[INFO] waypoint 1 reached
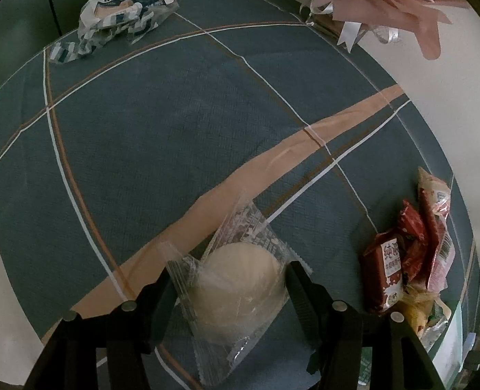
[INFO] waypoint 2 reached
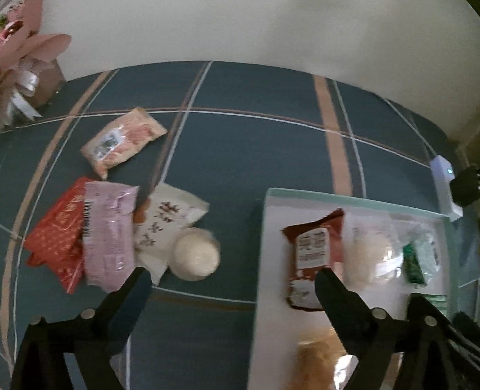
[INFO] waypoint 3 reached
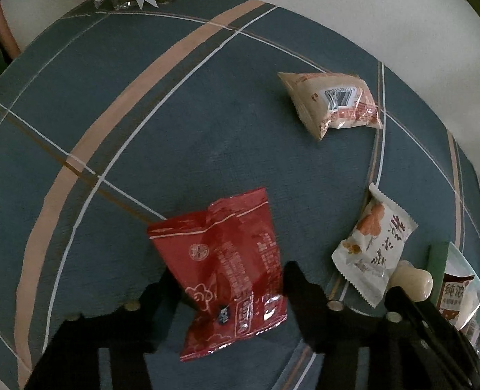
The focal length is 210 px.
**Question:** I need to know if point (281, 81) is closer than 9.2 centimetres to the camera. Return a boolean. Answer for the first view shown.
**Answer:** false

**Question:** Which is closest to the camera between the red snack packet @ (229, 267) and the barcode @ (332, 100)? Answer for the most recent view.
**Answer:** red snack packet

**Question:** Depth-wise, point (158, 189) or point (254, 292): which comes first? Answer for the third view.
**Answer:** point (254, 292)

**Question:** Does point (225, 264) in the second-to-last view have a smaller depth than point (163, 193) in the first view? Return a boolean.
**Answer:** false

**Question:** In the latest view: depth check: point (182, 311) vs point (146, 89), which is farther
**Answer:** point (146, 89)

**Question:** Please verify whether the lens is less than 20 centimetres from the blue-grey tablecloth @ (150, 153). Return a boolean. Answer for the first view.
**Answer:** true

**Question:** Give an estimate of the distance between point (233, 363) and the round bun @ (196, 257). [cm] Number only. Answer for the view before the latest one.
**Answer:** 10.6

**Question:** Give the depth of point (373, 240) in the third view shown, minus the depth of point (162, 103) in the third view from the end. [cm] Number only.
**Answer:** -3.7

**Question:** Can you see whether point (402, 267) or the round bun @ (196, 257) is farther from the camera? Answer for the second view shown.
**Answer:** point (402, 267)

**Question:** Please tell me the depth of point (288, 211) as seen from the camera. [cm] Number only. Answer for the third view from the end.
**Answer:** 16.3

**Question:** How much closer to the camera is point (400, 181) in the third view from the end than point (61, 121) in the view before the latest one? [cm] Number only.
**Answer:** 4.9

